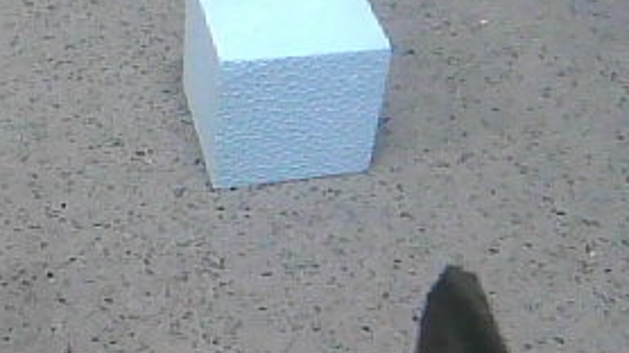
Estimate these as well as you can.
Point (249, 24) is 0.058 m above the table.
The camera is 0.281 m above the table.
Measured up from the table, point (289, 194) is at 0.000 m.
